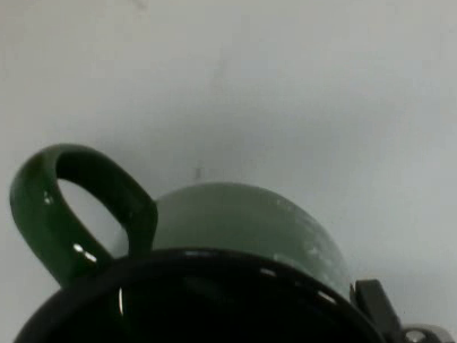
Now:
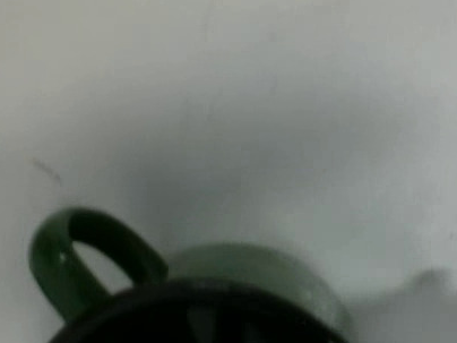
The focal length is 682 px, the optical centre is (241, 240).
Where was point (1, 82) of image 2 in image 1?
out of view
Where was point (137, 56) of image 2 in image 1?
out of view
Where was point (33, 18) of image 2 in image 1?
out of view
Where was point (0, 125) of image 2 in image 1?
out of view
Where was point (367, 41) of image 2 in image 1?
out of view
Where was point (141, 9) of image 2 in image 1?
out of view
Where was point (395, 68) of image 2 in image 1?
out of view
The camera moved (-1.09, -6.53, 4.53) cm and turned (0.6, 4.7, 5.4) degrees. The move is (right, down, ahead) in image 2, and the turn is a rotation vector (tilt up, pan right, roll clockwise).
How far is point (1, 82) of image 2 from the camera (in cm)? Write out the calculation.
Same point in image 1: out of view, so can't triangulate
Estimated depth ≈ 20.9 cm
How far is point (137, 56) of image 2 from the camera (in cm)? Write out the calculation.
Same point in image 1: out of view, so can't triangulate
Estimated depth ≈ 20.4 cm
